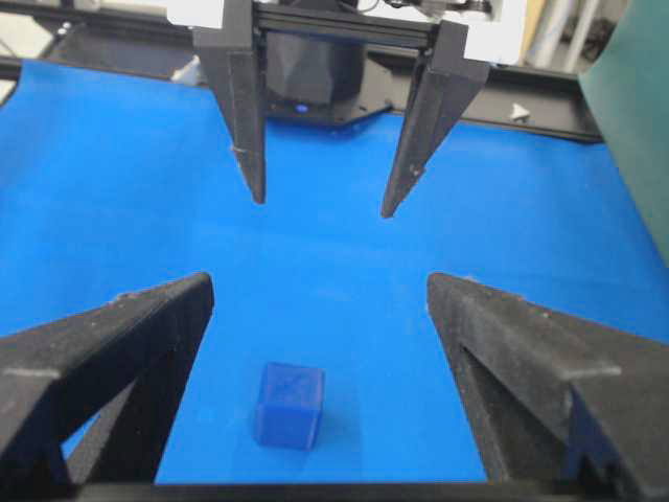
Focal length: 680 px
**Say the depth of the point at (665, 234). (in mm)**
648

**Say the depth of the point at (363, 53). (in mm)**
750

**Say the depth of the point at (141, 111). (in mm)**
712

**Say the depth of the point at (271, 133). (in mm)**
722

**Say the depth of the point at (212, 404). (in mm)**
457

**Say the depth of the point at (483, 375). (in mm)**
130

